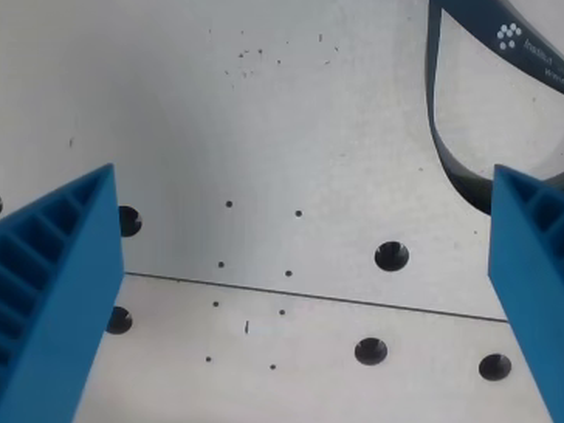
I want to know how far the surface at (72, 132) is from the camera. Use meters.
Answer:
0.463
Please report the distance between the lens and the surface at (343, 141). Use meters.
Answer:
0.463
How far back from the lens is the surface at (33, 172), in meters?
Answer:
0.473
